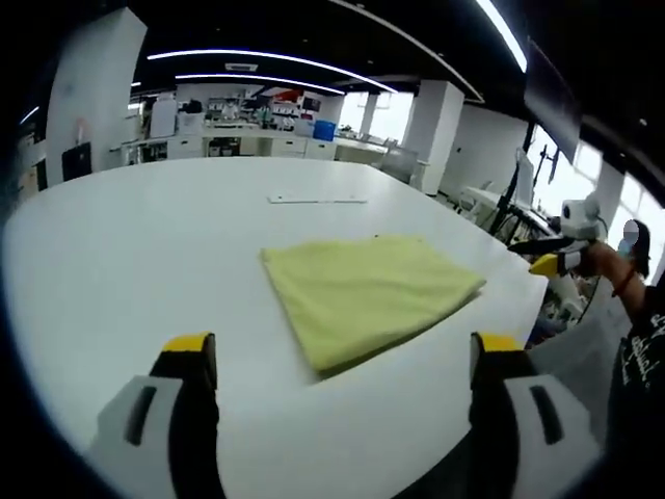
Which one is closer to the lens, point 266,381 or the yellow garment at 366,296, in this image?
point 266,381
In this image, which is closer: point 171,283 or point 244,259?
point 171,283
How far away does point 402,159 sit from the point where this was shot?
approx. 109.7 inches
Distance of point 315,164 from the lens?
approx. 39.7 inches
Please tell me the depth of point 335,84 as seen from the camera.
approx. 212.2 inches
Depth estimate for point 257,67, please.
approx. 157.0 inches
